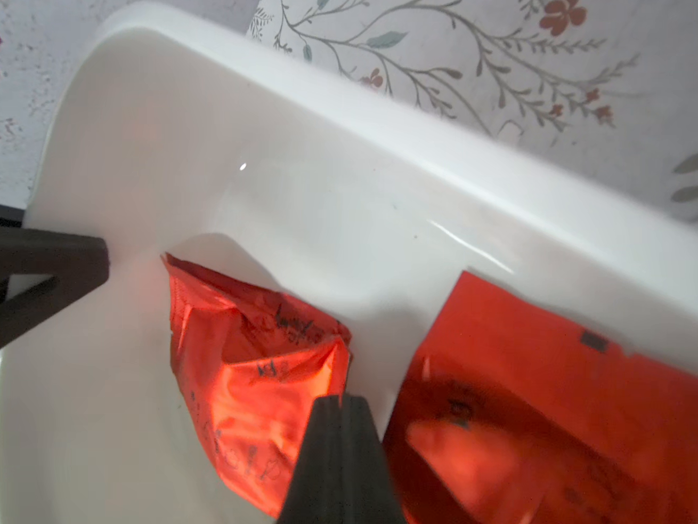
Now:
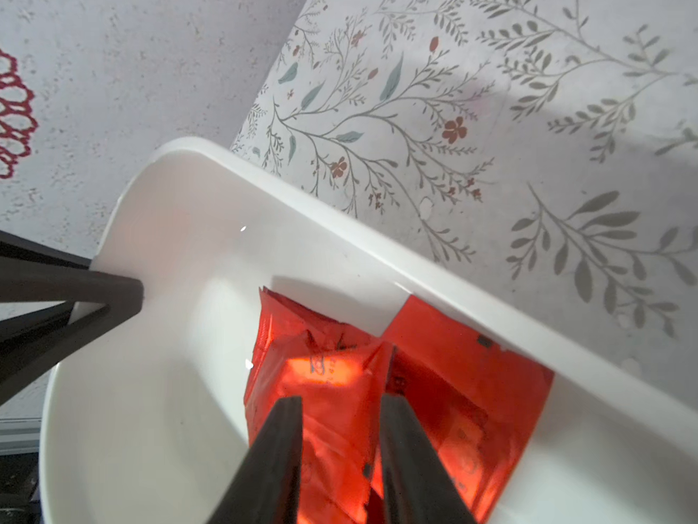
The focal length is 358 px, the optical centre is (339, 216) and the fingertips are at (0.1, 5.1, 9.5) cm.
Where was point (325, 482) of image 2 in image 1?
out of view
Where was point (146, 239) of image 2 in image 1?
[99, 178]
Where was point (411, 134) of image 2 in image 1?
[485, 27]
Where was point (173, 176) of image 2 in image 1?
[124, 71]
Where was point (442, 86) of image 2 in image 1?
out of view
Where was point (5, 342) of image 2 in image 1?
out of view
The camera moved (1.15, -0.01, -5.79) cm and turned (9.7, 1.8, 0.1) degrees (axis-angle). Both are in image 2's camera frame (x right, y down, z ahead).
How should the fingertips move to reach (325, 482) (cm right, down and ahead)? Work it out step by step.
Same point in image 1: out of view, so can't triangulate
Estimated depth ~ 10.0 cm
Right of the camera ~ -0.4 cm
Down from the camera ~ 6.9 cm
Offset = (right, down, depth) - fingertips = (-0.4, 6.9, 10.0) - (0.1, 5.1, 9.5) = (-0.5, 1.8, 0.5) cm
Would the fingertips close on that exact spot? no
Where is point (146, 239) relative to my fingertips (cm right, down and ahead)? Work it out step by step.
Same point in image 1: (99, 178)
Lens distortion: small
Without the rotation = (99, 178) rotated by (-9.7, -1.8, -0.1) degrees = (83, 239)
Shift in x = 83 - 146 = -63 px
Pixels from centre = 83 - 339 = -256 px
Depth = (focal length * move right - pixels from centre * move ahead) / shift = (358 * 1.15 - (-256) * (-5.79)) / (-63) = (411.7 - 1482.24) / (-63) = -1070.54 / (-63) = 17.0 cm
Right of the camera = (x - centre x) * depth / focal length = (146 - 339) * 17.0 / 358 = -9.2 cm
Down from the camera = (y - centre y) * depth / focal length = (239 - 216) * 17.0 / 358 = 1.1 cm
Offset = (right, down, depth) - fingertips = (-9.2, 1.1, 17.0) - (0.1, 5.1, 9.5) = (-9.3, -4.0, 7.5) cm
Would the fingertips close on that exact spot? no
